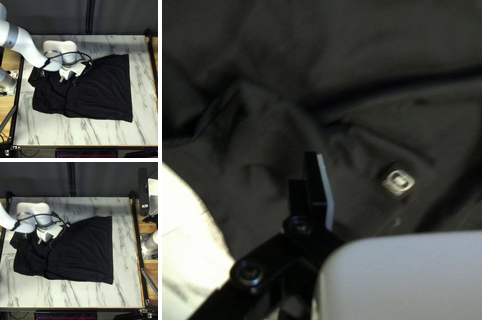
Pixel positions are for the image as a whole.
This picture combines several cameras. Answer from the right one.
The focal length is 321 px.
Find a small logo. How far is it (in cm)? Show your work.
Location: (398, 181)
Edges: (391, 192), (405, 172)
Span in the image = √((405 − 391)² + (192 − 172)²) = 24 px
Real span ≈ 1.8 cm
Depth = focal length × real span / span in the image = 321 × 1.8 / 24 = 24.1 cm
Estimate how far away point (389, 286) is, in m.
0.066
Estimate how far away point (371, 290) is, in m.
0.066
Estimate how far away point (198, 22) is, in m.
0.184
